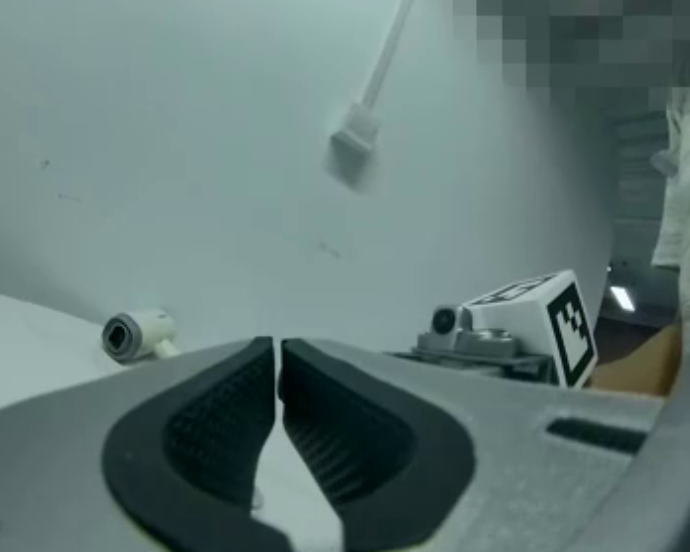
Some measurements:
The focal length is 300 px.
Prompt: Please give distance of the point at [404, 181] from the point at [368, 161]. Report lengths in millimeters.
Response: 116 millimeters

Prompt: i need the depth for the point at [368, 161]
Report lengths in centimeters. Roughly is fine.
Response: 66 centimeters

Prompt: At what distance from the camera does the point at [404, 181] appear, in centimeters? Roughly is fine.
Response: 73 centimeters

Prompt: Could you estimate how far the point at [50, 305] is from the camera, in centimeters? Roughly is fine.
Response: 39 centimeters

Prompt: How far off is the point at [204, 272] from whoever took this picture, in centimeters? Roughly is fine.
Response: 53 centimeters

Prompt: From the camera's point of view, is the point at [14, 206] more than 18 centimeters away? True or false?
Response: true

